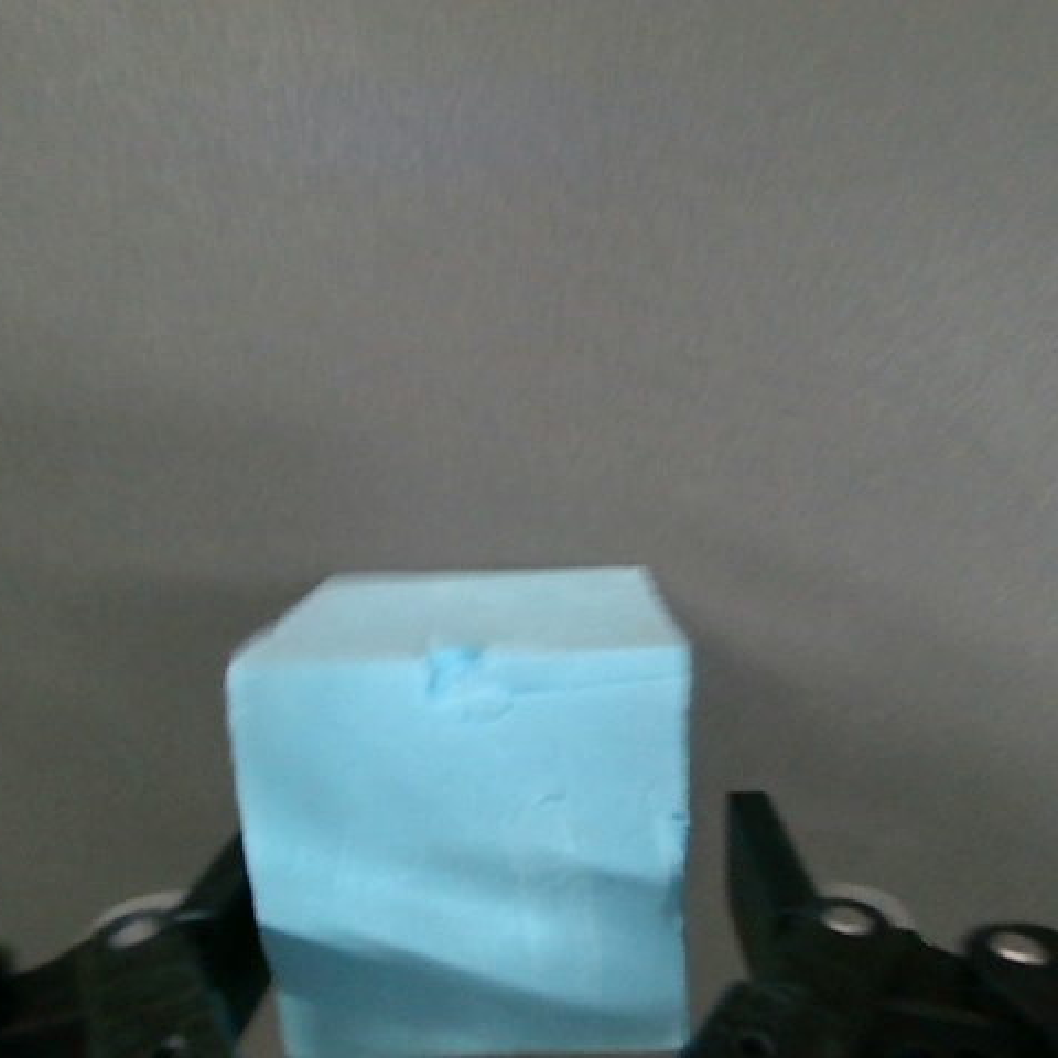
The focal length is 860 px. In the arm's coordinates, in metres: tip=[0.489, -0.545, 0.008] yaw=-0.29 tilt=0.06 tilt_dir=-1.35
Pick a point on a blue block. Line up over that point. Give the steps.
Blue block: pixel (461, 805)
Going straight down, the gripper lands at: (519, 861)
Gap right in the picture ≈ -0.006 m
Gap up in the picture ≈ 0.032 m
Picture right, in the arm's axes = (cos(yaw), sin(yaw)) = (cos(-0.29), sin(-0.29)) = (0.958, -0.286)
Picture up, in the arm's axes = (-sin(yaw), cos(yaw)) = (0.286, 0.958)
Move = gap right × picture right + gap up × picture up = -0.006 × (0.958, -0.286) + 0.032 × (0.286, 0.958) = (0.003, 0.032) m
Goal = tip + move = (0.489, -0.545) + (0.003, 0.032) = (0.492, -0.513) m
Distance to move = √(0.003² + 0.032²) = 0.032 m
Lined up to begin with (within 0.02 m)? 0.032 ≥ 0.02, so no
